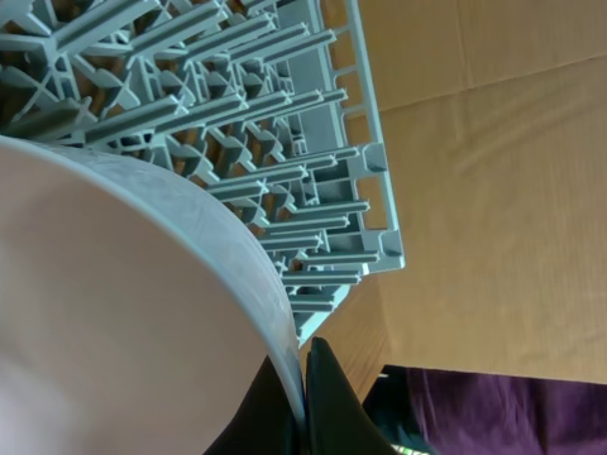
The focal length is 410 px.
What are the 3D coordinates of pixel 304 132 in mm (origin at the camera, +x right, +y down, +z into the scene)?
(0, -106, 458)

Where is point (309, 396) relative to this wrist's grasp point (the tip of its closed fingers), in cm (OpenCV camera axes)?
(0.4, -0.6, -2.5)

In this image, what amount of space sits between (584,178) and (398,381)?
617mm

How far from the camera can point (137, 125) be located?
21.3cm

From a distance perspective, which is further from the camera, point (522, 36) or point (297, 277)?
point (522, 36)

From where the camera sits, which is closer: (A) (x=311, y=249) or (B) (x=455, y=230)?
(A) (x=311, y=249)

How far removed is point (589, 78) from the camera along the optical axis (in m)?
0.47

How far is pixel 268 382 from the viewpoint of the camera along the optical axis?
74 millimetres

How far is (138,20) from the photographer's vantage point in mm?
278

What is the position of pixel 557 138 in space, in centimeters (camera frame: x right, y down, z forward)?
(30.5, -10.7, 49.9)

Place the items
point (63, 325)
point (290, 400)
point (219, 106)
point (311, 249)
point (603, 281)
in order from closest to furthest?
point (290, 400), point (63, 325), point (219, 106), point (311, 249), point (603, 281)

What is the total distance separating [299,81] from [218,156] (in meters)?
0.15

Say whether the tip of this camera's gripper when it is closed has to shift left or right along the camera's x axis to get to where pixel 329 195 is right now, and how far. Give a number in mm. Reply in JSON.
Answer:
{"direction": "right", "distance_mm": 33}

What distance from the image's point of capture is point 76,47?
0.23 metres

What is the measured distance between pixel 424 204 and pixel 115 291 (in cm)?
53.2

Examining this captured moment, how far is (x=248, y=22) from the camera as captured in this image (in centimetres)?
28.3

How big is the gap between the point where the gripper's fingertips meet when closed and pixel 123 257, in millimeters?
60

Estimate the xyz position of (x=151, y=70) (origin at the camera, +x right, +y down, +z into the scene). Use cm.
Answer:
(-10.8, -11.2, 28.6)

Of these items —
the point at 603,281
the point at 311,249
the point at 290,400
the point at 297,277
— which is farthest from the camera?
the point at 603,281

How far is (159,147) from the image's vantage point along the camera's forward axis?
11.35 inches

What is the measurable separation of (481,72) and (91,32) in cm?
45.9

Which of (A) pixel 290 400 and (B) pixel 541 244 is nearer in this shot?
(A) pixel 290 400

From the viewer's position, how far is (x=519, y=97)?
50.5 cm

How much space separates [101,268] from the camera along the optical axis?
0.12 metres

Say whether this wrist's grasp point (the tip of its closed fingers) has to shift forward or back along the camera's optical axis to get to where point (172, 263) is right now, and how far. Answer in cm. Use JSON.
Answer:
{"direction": "forward", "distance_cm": 2.1}

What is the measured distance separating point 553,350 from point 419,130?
354 mm

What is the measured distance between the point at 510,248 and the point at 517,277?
0.04m
